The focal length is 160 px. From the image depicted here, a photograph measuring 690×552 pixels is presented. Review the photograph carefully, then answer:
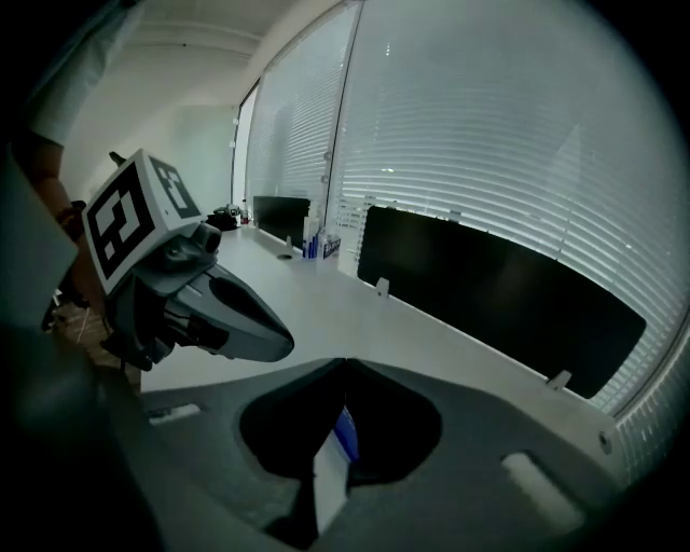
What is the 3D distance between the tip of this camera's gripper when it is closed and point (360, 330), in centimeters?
23.6

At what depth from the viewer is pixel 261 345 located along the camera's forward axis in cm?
11.0

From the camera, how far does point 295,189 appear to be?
0.703 m

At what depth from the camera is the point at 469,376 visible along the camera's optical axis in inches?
9.50

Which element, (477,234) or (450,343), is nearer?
(477,234)

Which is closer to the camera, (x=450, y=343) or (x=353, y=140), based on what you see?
(x=450, y=343)

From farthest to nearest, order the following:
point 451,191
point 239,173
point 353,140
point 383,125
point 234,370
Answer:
point 239,173, point 353,140, point 383,125, point 451,191, point 234,370

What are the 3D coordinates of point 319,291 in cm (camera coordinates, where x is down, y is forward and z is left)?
(4.4, 44.6, 8.0)

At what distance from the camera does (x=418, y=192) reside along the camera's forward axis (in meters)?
0.364

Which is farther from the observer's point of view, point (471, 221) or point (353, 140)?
point (353, 140)

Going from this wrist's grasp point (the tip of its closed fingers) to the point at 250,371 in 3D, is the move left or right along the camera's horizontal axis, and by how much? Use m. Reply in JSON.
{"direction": "left", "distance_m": 0.147}

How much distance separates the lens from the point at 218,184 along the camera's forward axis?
1495 millimetres

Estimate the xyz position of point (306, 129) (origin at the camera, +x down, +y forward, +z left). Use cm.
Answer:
(-64.6, 56.8, 18.5)

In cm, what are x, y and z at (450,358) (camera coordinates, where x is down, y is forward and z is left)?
(17.0, 28.2, -20.8)

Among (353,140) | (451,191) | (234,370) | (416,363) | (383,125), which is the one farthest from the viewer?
(353,140)

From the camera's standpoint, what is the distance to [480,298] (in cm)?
30.0

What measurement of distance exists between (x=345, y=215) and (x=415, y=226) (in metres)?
0.263

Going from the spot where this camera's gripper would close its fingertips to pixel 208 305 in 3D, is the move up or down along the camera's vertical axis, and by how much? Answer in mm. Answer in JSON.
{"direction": "up", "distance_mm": 33}

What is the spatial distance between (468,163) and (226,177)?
2336 mm

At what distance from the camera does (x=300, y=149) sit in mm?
623

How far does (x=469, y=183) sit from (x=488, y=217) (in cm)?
8.4

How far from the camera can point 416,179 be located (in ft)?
1.175

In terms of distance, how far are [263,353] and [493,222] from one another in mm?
437

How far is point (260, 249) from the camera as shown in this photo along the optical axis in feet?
2.252

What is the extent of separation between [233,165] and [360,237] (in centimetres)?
204.3

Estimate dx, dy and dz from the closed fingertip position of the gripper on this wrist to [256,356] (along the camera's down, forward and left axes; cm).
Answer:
(0.9, 0.1, 6.4)

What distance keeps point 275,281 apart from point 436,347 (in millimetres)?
451
